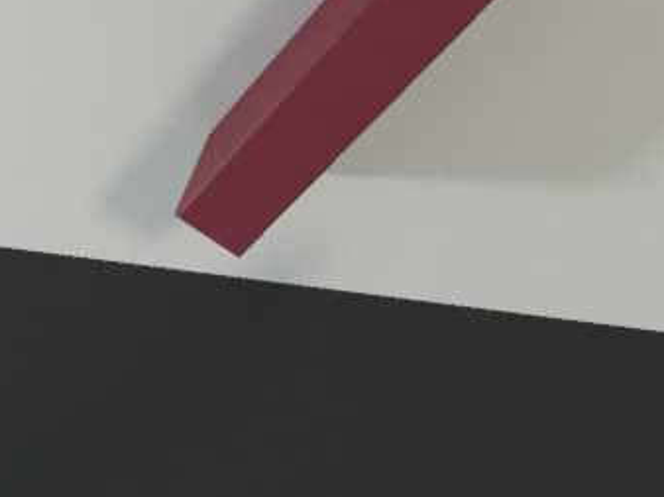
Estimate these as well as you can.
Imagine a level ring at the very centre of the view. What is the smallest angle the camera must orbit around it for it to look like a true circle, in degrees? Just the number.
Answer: 39
